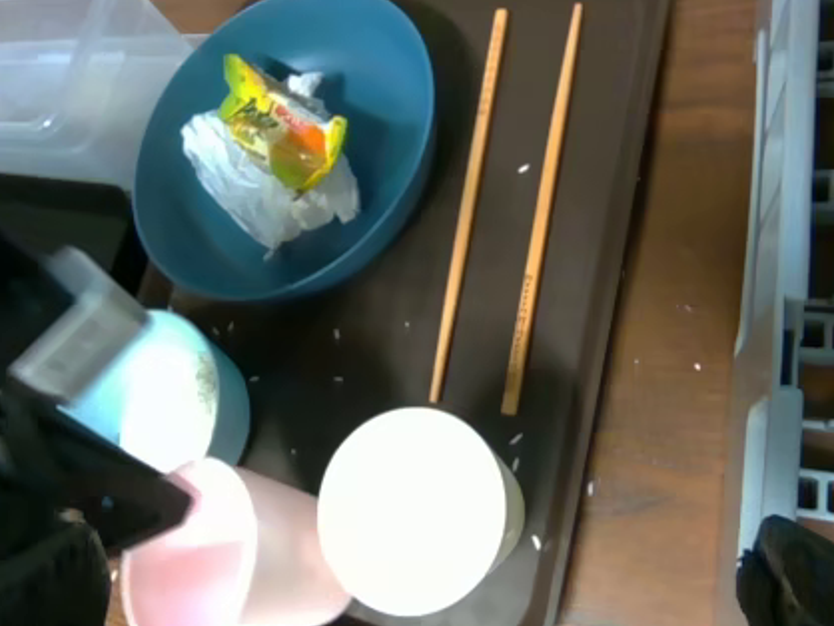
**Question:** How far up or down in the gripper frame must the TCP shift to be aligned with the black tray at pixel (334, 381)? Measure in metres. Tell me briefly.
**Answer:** Move the gripper 0.101 metres down.

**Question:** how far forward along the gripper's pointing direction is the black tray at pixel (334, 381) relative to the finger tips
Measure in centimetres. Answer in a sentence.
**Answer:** The remaining forward travel before the fingers are even with the black tray at pixel (334, 381) is 25.1 centimetres.

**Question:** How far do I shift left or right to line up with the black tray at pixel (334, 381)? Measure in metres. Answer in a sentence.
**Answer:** The left-right offset of the black tray at pixel (334, 381) with respect to the end effector is 0.047 metres to the left.

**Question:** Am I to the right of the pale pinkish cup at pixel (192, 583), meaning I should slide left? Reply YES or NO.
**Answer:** YES

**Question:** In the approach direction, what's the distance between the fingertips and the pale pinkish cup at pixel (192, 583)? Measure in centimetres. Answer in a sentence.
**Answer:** Along where the gripper points, the separation between its tips and the pale pinkish cup at pixel (192, 583) is 13.2 centimetres.

